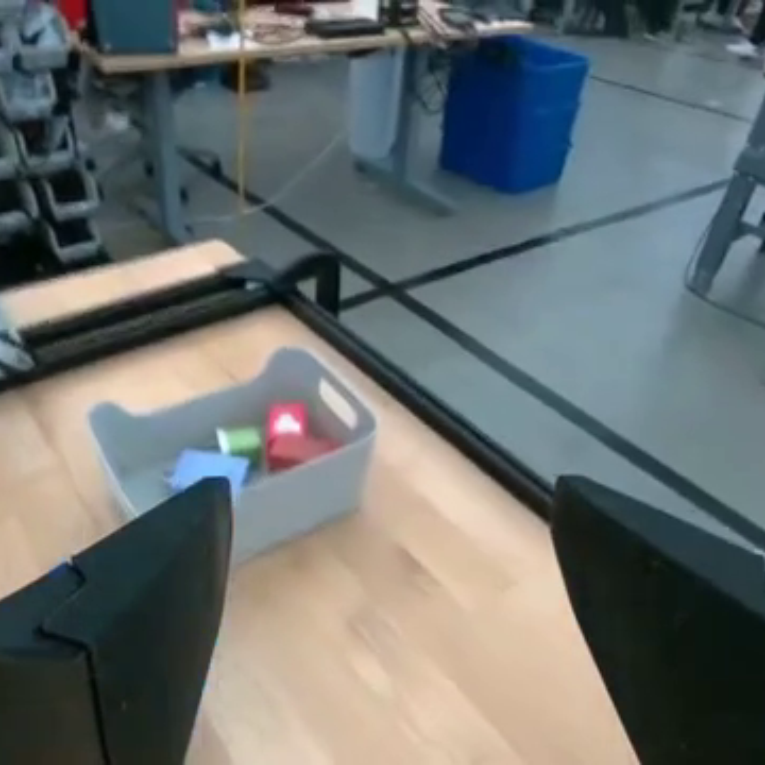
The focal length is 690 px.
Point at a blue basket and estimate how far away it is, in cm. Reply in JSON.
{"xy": [517, 83], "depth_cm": 305.3}
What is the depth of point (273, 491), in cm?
47.7
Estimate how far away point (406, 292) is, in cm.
255.2
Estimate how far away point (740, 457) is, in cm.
187.3
